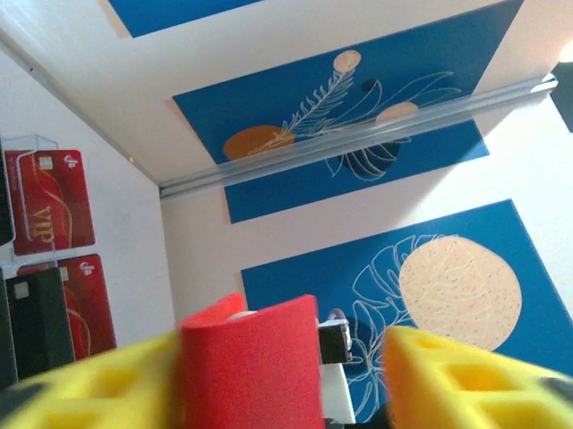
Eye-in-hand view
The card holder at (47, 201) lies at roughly 0.28 metres from the camera.
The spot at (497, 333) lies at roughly 0.70 metres from the camera.
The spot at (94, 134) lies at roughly 0.56 metres from the camera.
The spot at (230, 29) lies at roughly 0.50 metres from the camera.
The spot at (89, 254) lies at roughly 0.29 metres from the camera.
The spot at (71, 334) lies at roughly 0.26 metres from the camera.
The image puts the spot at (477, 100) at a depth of 0.85 metres.
